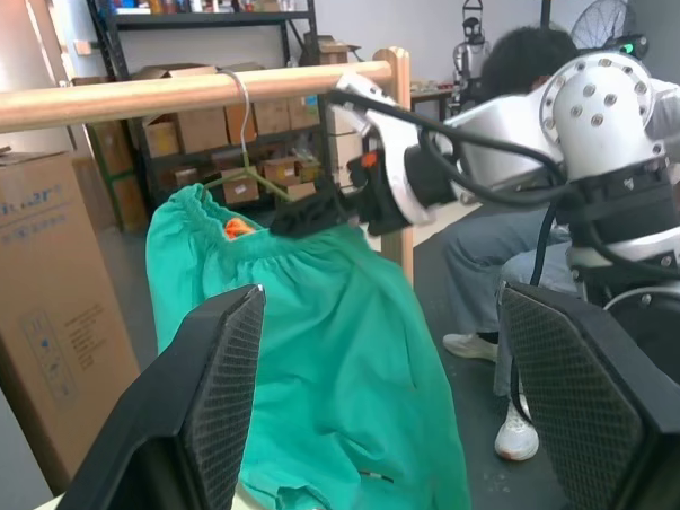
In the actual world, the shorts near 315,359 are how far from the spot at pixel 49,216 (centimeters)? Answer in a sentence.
In the real scene, the shorts near 315,359 and the spot at pixel 49,216 are separated by 93.0 centimeters, point to point.

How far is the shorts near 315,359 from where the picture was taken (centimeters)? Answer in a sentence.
In this image, the depth of the shorts near 315,359 is roughly 37.2 centimeters.

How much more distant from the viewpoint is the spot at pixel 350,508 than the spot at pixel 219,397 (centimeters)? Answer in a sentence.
From the viewpoint, the spot at pixel 350,508 is farther than the spot at pixel 219,397 by approximately 27.2 centimeters.

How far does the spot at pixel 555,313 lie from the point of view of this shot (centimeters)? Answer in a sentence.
Relative to the camera, the spot at pixel 555,313 sits at a depth of 8.1 centimeters.

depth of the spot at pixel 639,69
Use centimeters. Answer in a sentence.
The spot at pixel 639,69 is at a depth of 24.1 centimeters.

